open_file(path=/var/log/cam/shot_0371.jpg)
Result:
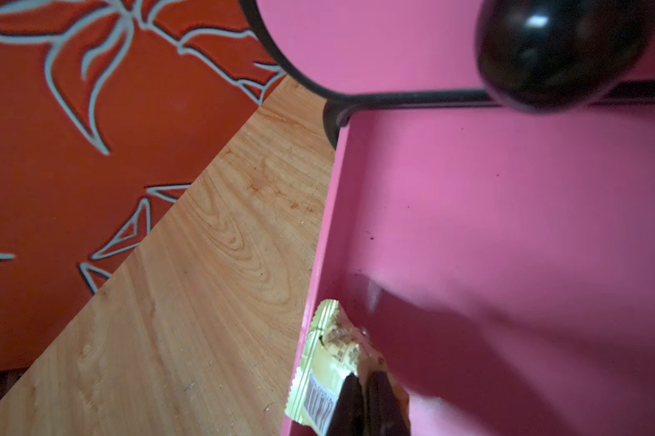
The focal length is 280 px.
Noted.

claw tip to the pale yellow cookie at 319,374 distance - 21 millimeters.
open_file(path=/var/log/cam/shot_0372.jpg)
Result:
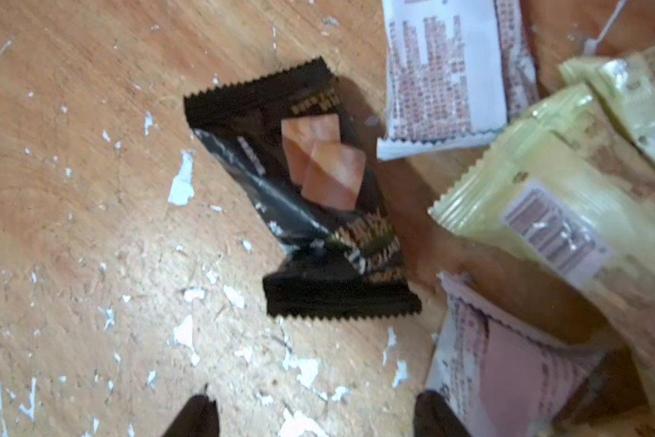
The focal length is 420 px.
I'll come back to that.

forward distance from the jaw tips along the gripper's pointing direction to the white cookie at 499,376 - 18 millimeters.
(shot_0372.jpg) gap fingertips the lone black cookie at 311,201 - 50 millimeters.
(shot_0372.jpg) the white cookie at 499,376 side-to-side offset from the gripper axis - Right 50 millimeters.
